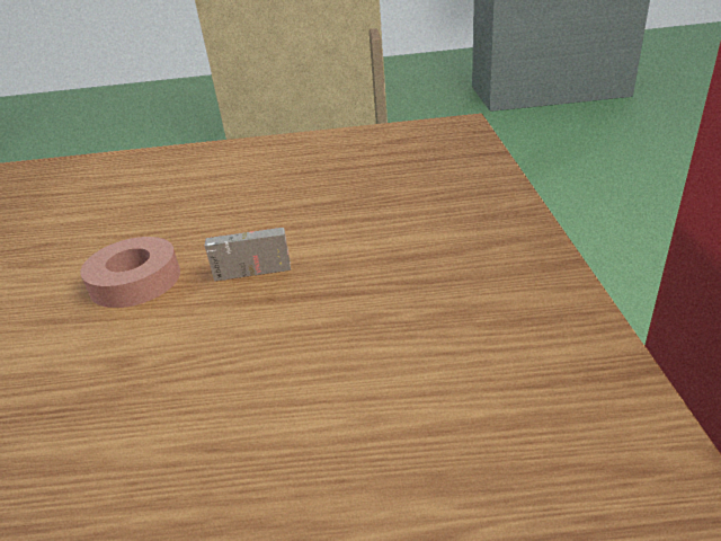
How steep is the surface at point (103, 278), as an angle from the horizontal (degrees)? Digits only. 0
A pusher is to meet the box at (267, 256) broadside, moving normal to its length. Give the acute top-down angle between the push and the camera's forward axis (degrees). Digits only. 7
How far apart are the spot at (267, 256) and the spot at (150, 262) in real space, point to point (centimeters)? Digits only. 8.5
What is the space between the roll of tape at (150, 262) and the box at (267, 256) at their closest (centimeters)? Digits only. 2.8
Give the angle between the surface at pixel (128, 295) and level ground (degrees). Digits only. 90
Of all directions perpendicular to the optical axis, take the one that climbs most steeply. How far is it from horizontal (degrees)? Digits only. 56
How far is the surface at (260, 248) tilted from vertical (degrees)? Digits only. 0
